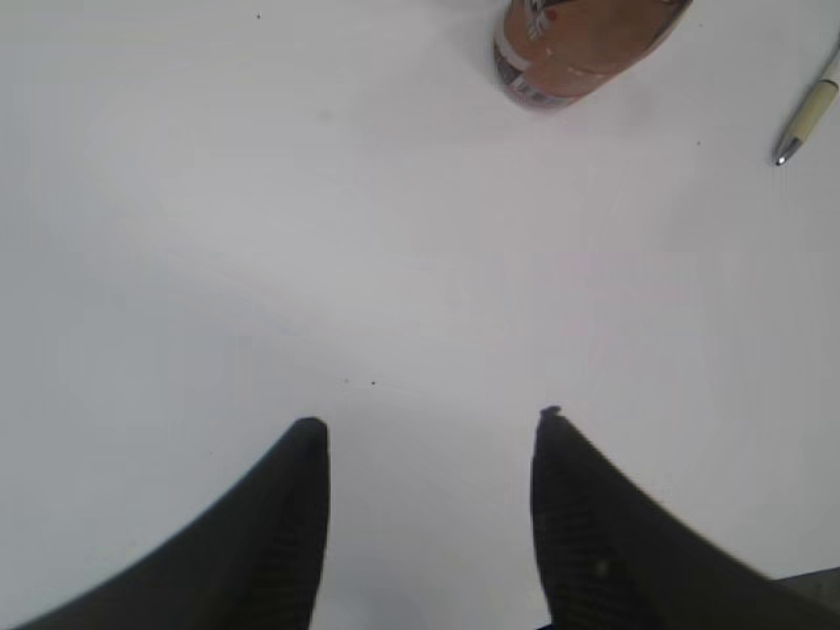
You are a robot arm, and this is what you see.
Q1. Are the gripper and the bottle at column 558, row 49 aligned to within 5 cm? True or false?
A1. false

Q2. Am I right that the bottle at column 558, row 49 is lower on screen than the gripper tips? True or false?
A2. false

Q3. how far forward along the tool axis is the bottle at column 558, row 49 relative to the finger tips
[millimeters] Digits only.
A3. 177

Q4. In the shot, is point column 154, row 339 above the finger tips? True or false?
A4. true

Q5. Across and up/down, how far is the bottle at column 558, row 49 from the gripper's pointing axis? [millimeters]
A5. 52 right, 71 up

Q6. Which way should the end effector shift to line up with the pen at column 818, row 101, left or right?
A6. right

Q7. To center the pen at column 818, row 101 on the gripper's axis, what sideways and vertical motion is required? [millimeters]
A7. 211 right, 43 up

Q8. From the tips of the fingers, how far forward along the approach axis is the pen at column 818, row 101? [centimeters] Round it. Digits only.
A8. 27

